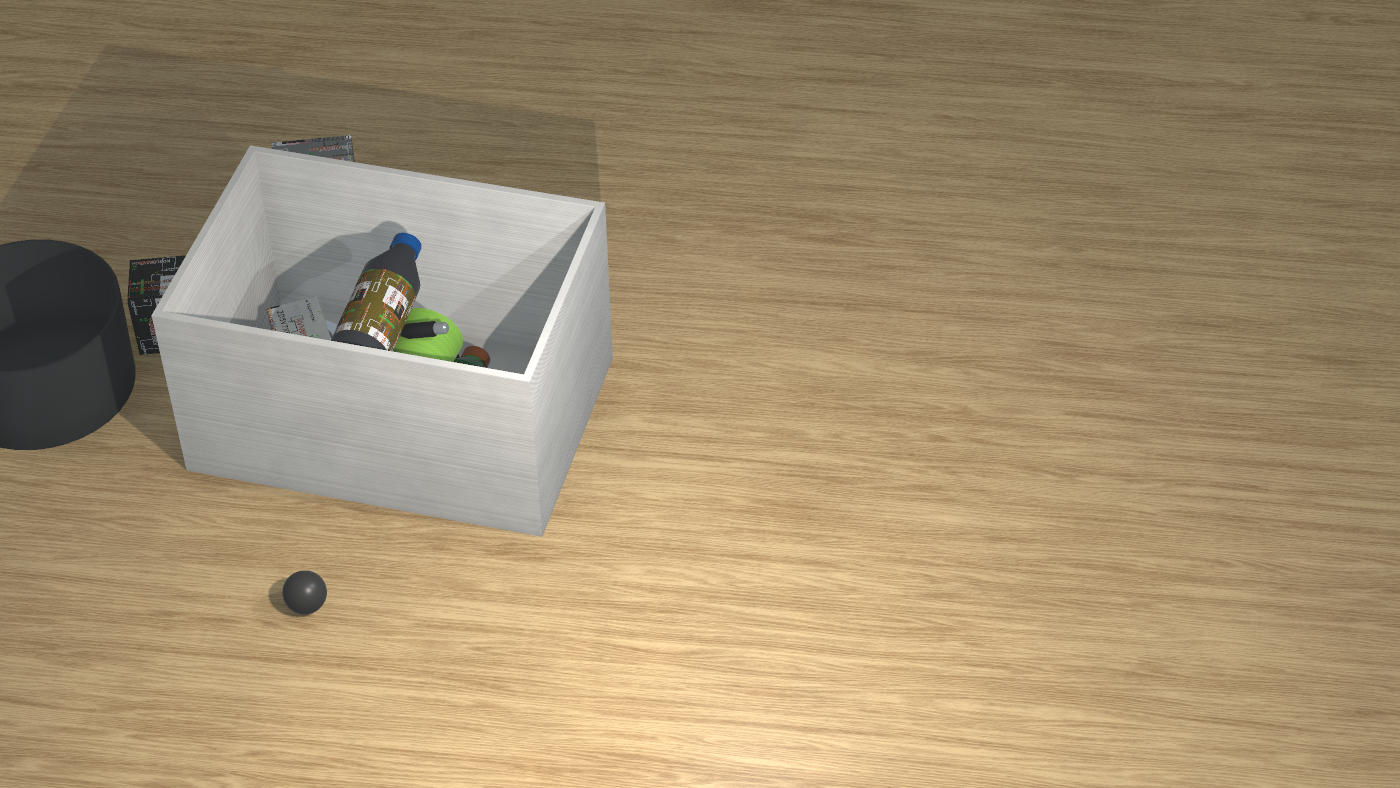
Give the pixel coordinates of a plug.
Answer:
[424,329]

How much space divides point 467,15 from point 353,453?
80.9 centimetres

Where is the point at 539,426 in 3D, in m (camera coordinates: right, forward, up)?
(-0.154, 2.481, -0.031)

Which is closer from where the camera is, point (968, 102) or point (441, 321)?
point (441, 321)

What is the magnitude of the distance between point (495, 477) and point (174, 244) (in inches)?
22.90

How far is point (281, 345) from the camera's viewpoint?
246.5 centimetres

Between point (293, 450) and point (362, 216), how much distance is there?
10.57 inches

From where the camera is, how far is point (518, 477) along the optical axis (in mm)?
2515

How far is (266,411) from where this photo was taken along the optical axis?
2541 mm

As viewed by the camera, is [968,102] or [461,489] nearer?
[461,489]

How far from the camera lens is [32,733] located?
240.7 centimetres

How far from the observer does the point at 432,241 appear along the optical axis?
8.788 feet

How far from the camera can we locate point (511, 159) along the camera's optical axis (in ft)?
9.763

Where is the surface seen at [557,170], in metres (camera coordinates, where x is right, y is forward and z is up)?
(-0.164, 2.961, 0.257)

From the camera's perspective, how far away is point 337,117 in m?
3.033

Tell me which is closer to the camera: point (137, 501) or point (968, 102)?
point (137, 501)

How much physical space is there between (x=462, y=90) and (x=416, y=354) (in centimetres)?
59.4

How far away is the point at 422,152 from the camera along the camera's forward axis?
2.986 m
